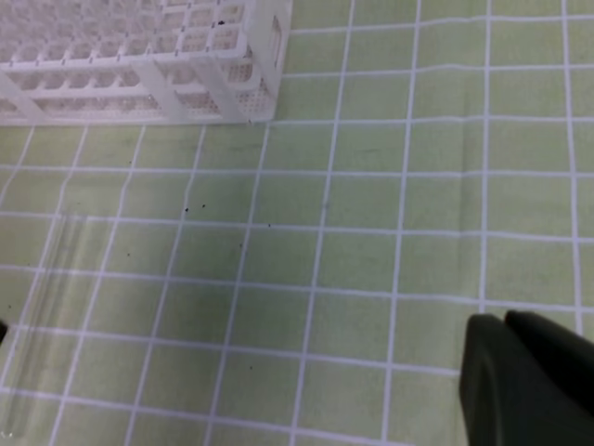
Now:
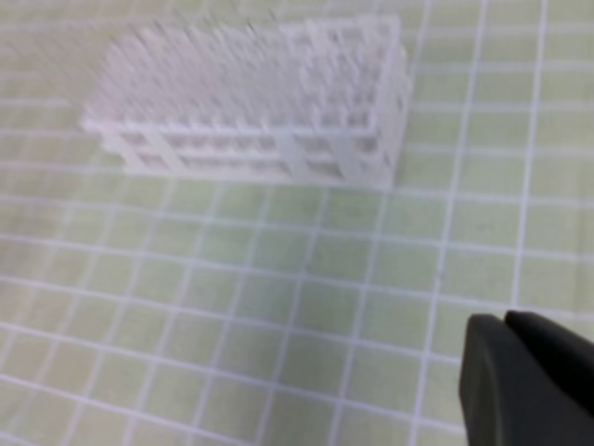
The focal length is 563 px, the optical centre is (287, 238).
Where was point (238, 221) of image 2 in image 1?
[109, 167]
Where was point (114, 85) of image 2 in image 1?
out of view
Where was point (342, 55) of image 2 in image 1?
out of view
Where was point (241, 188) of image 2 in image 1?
[110, 131]
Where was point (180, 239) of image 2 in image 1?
[43, 192]
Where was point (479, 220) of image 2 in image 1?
[363, 145]
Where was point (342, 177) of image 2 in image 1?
[217, 111]
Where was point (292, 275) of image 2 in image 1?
[170, 221]
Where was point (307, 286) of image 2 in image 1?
[187, 231]
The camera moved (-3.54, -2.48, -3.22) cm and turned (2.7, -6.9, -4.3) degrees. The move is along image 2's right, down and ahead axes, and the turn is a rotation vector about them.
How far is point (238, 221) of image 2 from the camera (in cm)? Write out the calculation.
Match in image 1: (109, 167)
Lens distortion: small
Without the rotation = (109, 167) rotated by (-2.7, 6.9, 4.3) degrees = (186, 185)
Parallax in x = 186 - 238 = -52 px
Pixels from centre = 186 - 287 = -101 px
Depth = (focal length × move right - pixels from centre × move ahead) / parallax = (563 × (-3.54) - (-101) × (-3.22)) / (-52) = (-1993.02 - 325.22) / (-52) = -2318.24 / (-52) = 44.6 cm
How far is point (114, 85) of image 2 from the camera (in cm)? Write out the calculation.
Match in image 1: out of view, so can't triangulate
Depth ≈ 47.2 cm
